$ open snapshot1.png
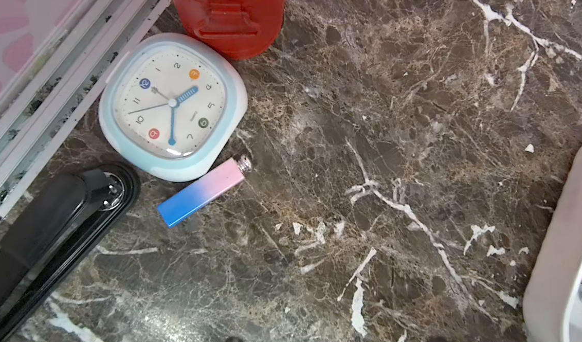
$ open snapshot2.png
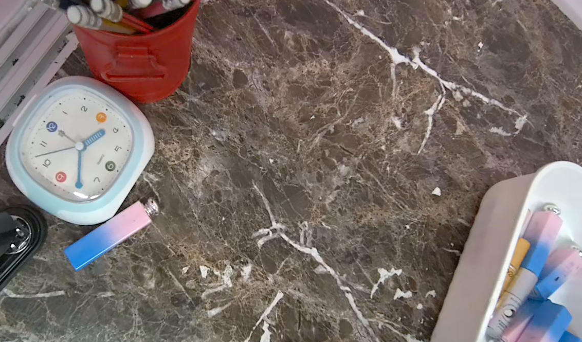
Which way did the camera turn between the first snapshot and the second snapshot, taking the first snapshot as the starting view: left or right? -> right
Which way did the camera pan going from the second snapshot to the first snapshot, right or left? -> left
